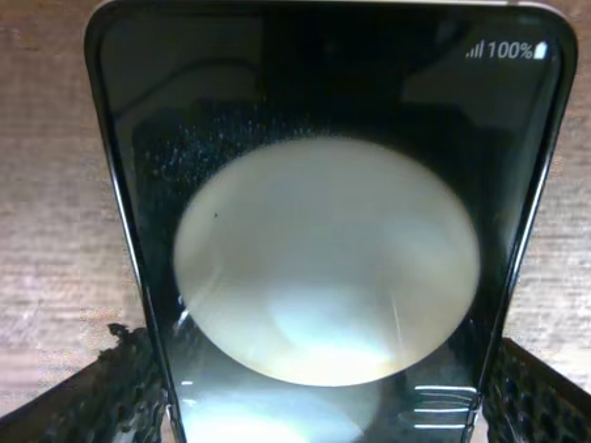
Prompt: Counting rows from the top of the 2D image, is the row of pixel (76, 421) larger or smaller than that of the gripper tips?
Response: Larger.

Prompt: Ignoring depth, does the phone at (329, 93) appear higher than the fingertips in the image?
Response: Yes.

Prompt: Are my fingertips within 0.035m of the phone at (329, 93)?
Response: No.

